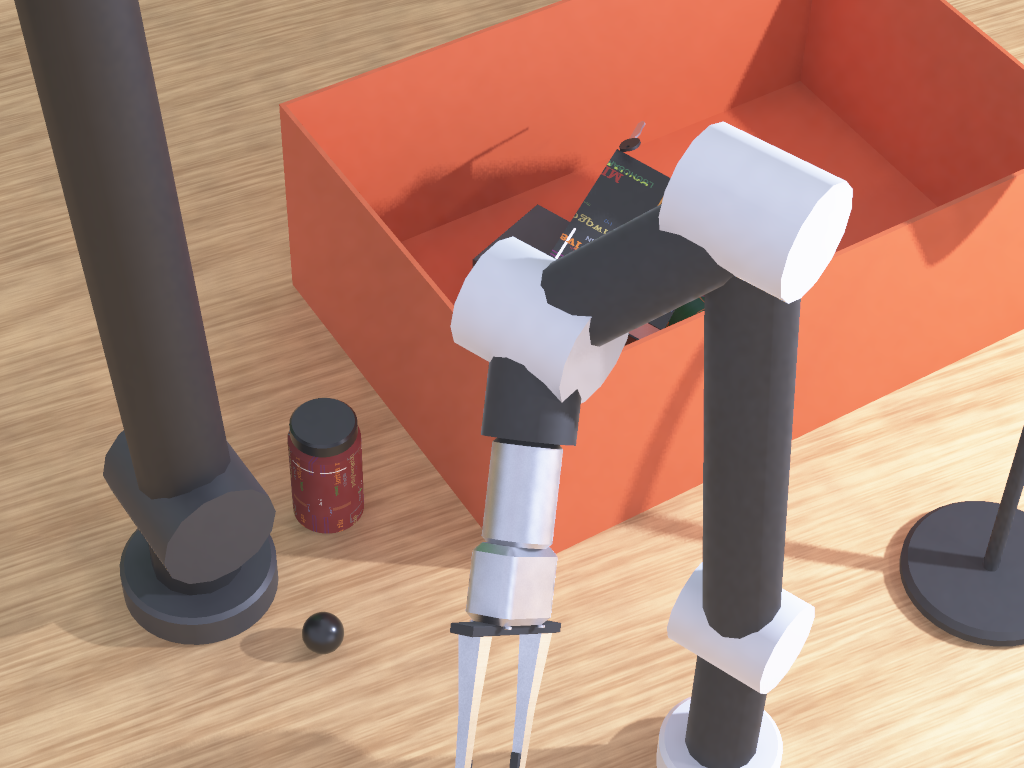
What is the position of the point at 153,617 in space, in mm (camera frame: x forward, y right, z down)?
(1734, -288, 188)

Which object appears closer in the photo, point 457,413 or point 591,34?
point 457,413

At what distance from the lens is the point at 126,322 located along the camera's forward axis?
4.926 ft

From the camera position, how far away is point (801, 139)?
2191 mm

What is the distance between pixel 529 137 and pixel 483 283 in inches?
33.66

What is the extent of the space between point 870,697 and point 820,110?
0.725 meters

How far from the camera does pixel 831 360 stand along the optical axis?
1865mm

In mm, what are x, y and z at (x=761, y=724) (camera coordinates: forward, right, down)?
(1671, 193, 264)

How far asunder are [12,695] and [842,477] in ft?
2.387

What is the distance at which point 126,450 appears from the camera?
1.689m

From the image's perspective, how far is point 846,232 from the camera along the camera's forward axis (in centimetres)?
209.9

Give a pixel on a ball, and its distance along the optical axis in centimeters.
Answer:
(323, 633), 172.6 centimeters

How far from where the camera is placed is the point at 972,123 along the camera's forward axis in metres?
2.026

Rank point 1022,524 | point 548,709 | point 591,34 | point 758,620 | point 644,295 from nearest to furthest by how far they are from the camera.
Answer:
point 644,295, point 758,620, point 548,709, point 1022,524, point 591,34

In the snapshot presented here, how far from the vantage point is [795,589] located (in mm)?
1805

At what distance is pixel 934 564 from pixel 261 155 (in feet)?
2.618

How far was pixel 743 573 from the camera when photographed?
1439 millimetres

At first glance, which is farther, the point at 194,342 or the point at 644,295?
the point at 194,342
